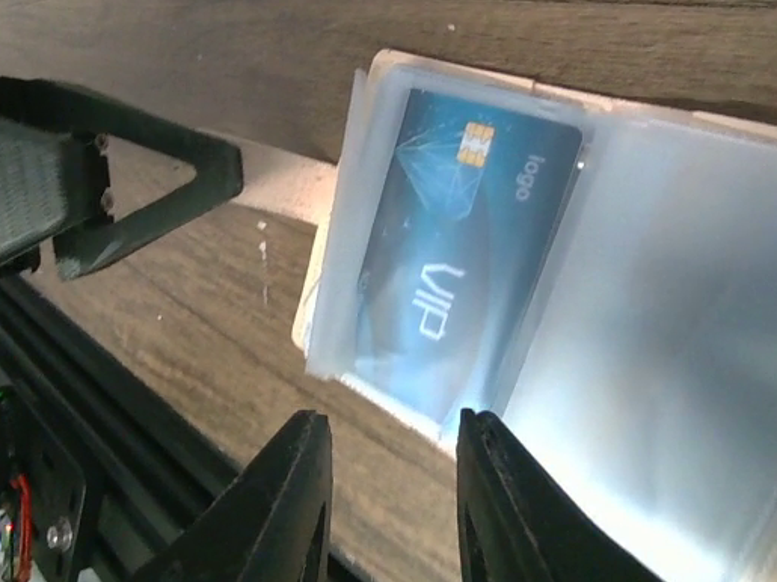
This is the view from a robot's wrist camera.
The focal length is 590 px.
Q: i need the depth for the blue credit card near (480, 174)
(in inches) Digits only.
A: 6.2
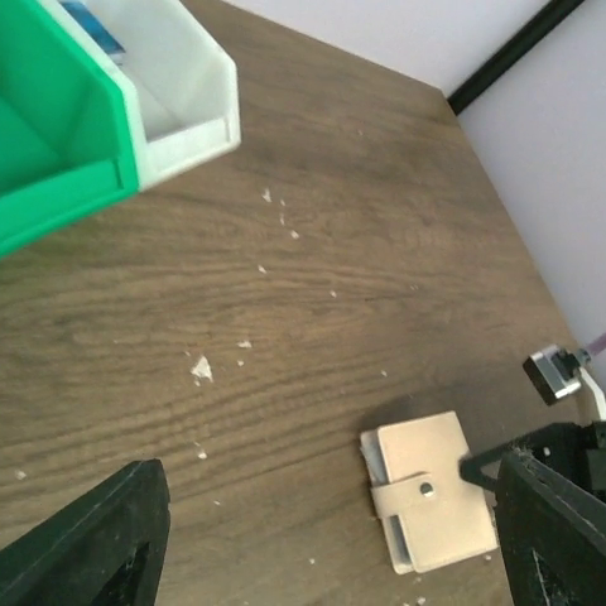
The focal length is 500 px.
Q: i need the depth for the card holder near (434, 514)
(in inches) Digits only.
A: 14.4
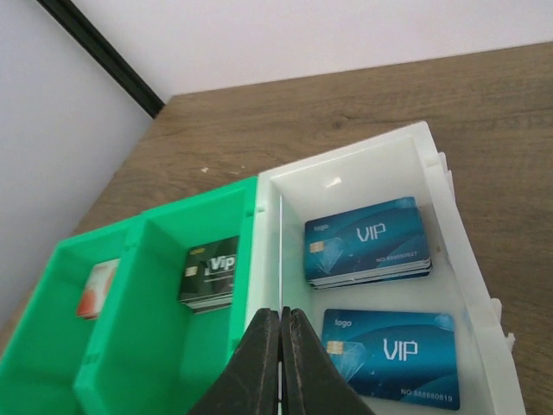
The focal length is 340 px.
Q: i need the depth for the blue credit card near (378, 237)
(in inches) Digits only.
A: 9.7
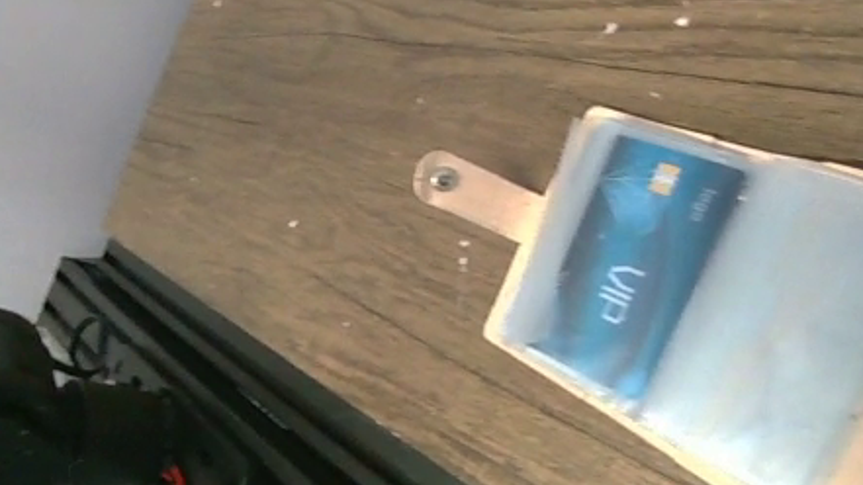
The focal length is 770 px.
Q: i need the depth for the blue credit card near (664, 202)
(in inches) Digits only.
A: 10.5
